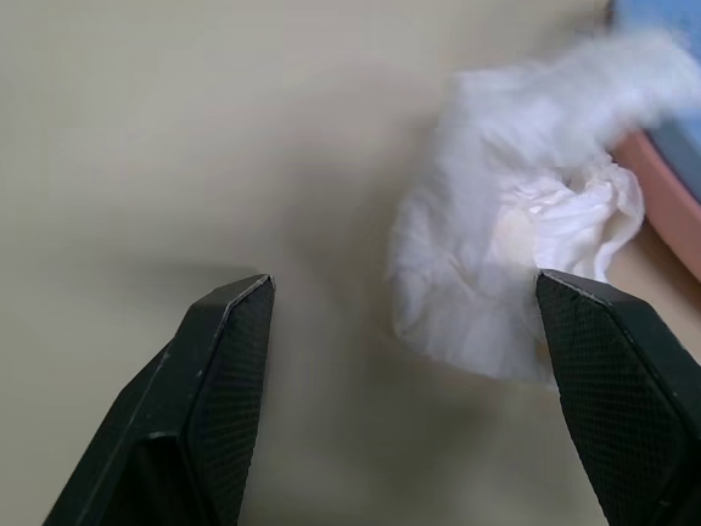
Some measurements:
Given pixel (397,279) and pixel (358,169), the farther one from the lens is pixel (358,169).
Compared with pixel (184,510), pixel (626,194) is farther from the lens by 5.1 centimetres.
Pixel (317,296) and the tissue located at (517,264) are 4.3 centimetres apart.
